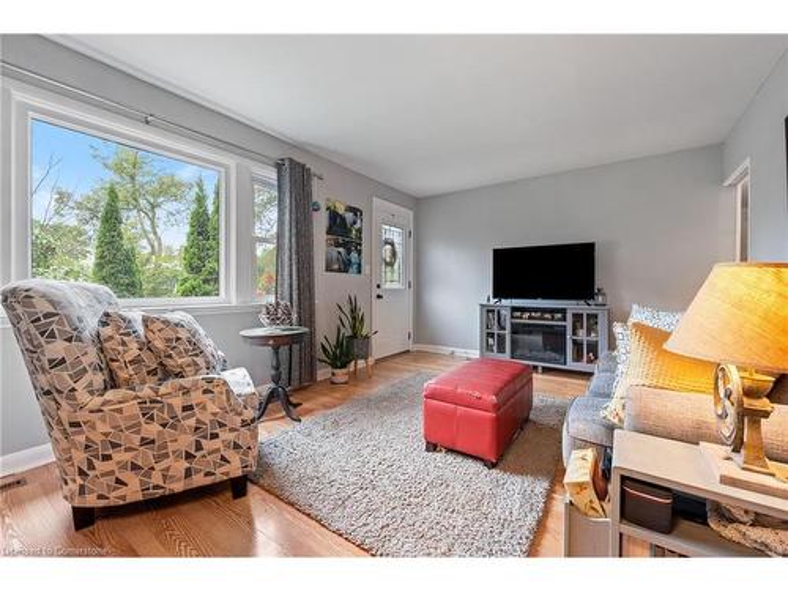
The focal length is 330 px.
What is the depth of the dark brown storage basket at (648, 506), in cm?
86.5
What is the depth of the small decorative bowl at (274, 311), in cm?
250.0
